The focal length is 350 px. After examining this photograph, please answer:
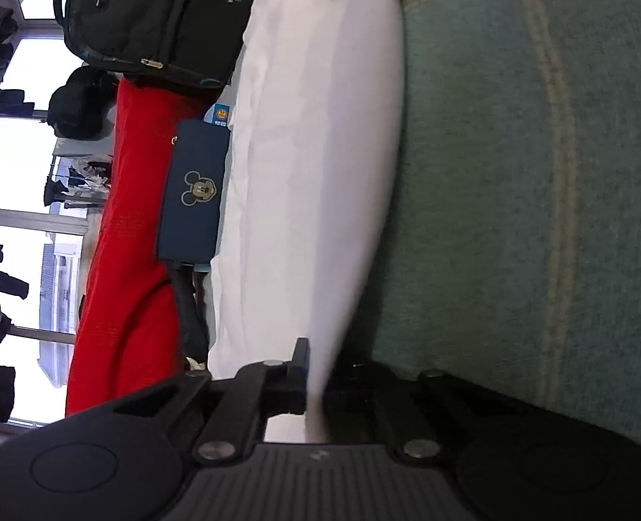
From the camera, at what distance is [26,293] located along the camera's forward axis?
1.658m

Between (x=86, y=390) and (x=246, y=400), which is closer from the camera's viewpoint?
(x=246, y=400)

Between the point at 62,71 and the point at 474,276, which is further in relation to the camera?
the point at 62,71

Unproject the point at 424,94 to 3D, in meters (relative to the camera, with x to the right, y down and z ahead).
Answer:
(0.034, -0.054, 0.100)

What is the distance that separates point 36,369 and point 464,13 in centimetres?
288.2

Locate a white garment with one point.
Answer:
[314,159]

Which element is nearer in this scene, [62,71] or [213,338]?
[213,338]

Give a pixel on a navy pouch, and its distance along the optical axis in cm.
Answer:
[194, 192], 44.0 cm

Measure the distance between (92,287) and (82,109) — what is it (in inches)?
50.31

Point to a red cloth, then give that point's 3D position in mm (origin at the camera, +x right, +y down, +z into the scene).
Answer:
(135, 253), at (-319, -12, 543)

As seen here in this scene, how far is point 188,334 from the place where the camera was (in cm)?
42.5

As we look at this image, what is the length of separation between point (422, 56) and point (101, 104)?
6.153ft

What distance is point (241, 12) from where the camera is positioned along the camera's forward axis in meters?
0.475

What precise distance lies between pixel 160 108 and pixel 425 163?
66.9 cm

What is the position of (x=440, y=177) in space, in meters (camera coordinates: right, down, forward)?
(0.034, -0.024, 0.093)

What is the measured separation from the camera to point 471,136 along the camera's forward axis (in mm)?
83

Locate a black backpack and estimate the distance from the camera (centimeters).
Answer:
(159, 10), 44.5 centimeters

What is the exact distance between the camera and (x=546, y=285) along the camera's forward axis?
62 millimetres

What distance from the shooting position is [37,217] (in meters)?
1.868

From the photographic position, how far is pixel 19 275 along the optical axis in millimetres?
1806

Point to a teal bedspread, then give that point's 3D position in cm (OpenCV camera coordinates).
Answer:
(557, 182), at (5.1, -1.7, 6.1)

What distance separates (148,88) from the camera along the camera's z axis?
600 millimetres
